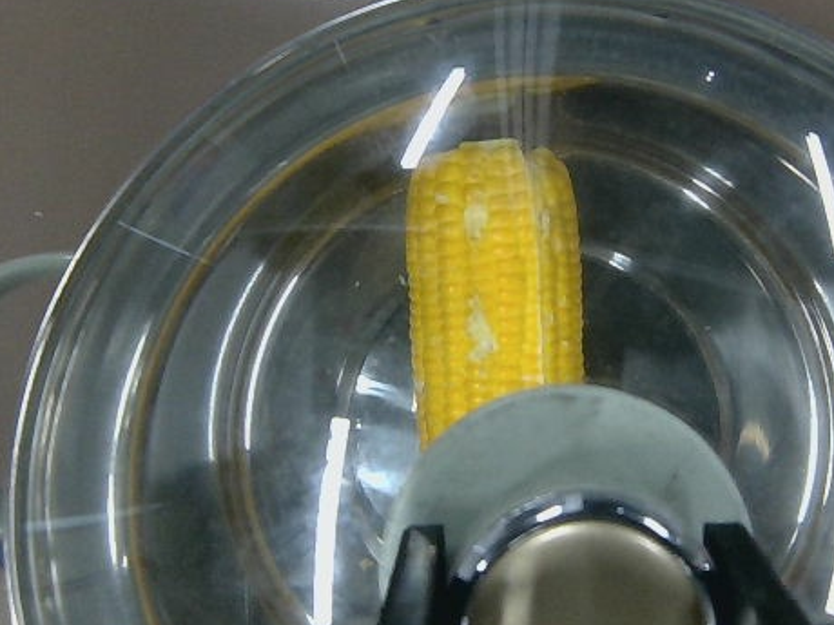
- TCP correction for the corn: left: 17 mm, up: 60 mm
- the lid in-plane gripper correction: right: 77 mm, up: 46 mm
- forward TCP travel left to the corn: 72 mm
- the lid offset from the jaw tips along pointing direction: 94 mm
